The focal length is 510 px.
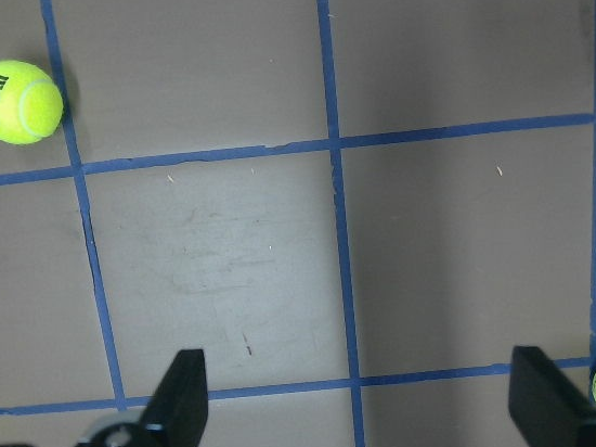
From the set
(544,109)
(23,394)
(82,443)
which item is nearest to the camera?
(82,443)

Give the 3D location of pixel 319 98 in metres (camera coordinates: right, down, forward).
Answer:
(0.019, -0.112, 0.455)

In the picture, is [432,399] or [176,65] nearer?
[176,65]

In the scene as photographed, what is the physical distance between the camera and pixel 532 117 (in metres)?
0.449

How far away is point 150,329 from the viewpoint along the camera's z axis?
19.86 inches

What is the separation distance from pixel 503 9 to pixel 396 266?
9.65 inches

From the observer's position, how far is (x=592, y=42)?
1.426 ft

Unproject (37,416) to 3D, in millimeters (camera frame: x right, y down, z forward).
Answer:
(-268, 198, 528)

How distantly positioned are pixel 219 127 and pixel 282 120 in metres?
0.057

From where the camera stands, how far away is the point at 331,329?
0.496 meters

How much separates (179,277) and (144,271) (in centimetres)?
3.4

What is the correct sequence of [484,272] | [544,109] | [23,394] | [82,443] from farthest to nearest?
[23,394] → [484,272] → [544,109] → [82,443]

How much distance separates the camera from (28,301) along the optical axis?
0.505 m

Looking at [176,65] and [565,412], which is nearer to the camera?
[565,412]

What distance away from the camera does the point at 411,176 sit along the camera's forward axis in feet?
1.521

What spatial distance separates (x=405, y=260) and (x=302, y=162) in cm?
13.5

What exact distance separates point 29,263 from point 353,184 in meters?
0.319

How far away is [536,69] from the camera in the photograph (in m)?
0.441

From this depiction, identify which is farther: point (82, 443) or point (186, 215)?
point (186, 215)

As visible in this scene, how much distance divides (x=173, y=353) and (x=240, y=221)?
0.150m

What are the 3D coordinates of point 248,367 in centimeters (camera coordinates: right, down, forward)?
(-4.9, 14.4, 50.7)

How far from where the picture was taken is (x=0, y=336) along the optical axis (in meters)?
0.513

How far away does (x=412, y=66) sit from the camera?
0.446 meters
